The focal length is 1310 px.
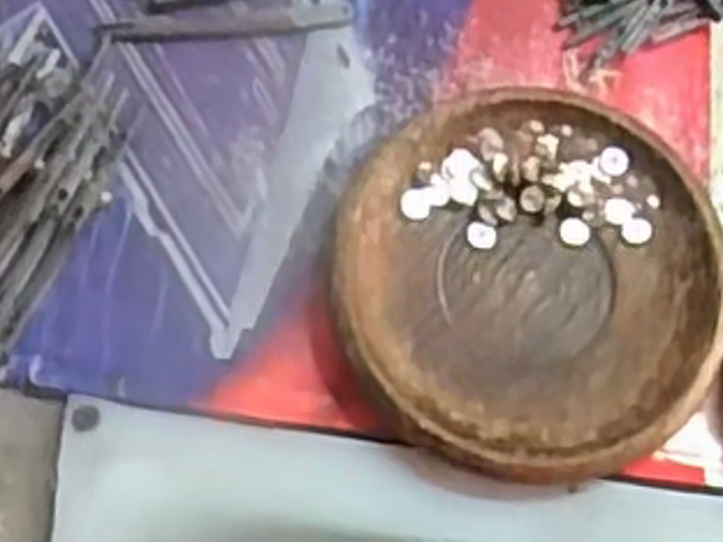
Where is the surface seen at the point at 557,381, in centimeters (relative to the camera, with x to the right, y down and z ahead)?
(5.5, 3.1, 37.7)

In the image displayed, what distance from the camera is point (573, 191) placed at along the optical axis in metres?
0.391

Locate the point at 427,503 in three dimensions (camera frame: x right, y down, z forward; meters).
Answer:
(0.018, 0.063, 0.361)

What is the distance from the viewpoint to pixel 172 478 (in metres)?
0.359

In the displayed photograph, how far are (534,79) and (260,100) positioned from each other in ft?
0.285

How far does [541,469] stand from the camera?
35.7cm

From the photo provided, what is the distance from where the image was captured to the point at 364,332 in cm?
36.3

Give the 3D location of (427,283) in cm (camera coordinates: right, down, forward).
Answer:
(1.9, 0.4, 38.1)

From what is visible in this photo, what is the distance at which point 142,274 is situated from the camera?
380mm

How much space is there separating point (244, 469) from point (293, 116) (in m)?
0.110

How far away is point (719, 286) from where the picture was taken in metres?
0.380

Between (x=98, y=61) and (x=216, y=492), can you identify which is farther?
(x=98, y=61)

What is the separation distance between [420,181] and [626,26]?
0.091 m

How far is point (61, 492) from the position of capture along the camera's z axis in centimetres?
35.5

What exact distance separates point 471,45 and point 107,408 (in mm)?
162

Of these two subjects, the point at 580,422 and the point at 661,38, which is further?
the point at 661,38

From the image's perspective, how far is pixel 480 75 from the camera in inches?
16.29

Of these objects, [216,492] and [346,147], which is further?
[346,147]

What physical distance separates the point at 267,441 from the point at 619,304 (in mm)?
109

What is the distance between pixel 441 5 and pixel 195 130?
91 mm

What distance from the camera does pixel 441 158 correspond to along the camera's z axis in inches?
15.26
